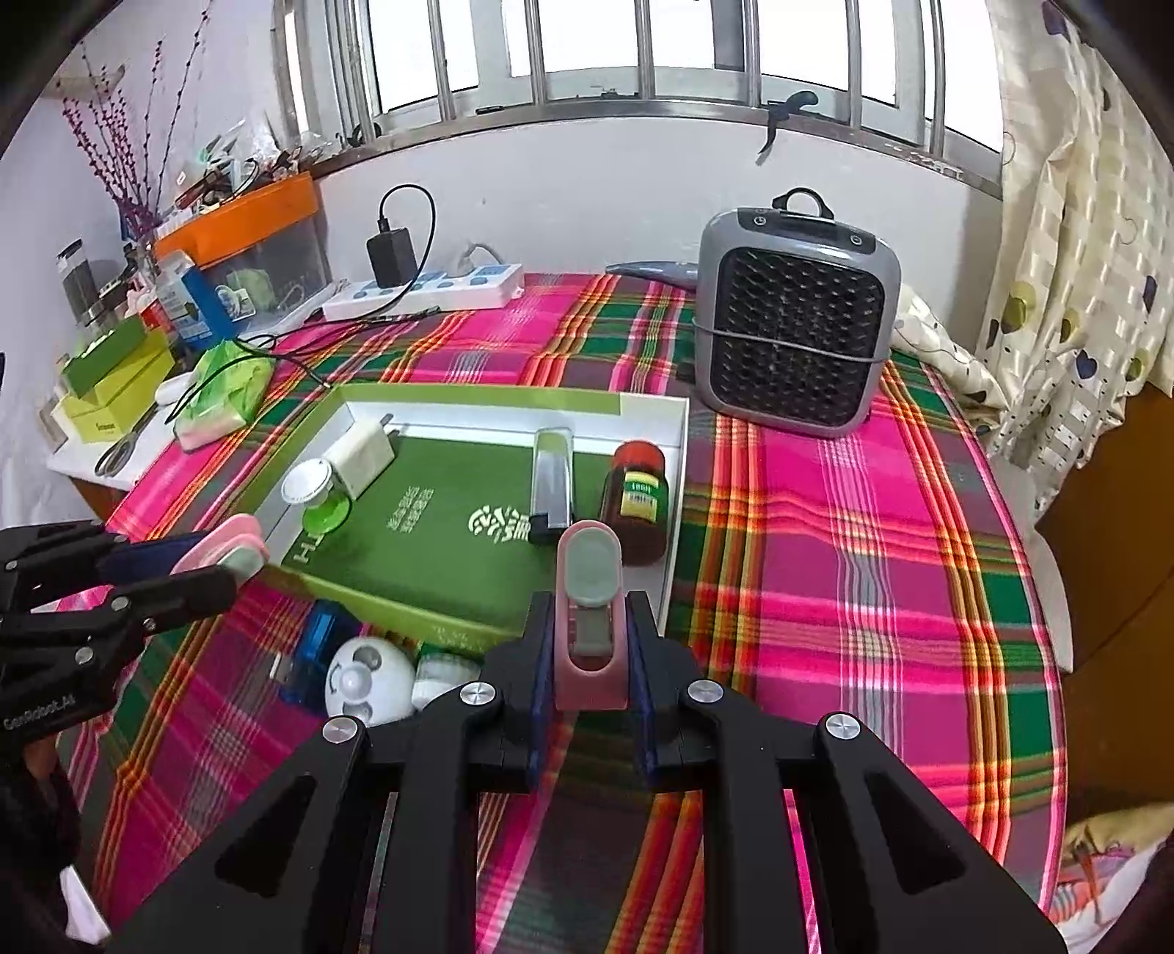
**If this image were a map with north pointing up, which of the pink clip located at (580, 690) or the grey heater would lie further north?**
the grey heater

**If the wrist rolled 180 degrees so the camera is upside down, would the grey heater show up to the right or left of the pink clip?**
left

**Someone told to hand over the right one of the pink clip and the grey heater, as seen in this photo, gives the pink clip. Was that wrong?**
yes

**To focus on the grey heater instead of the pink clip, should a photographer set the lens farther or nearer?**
farther

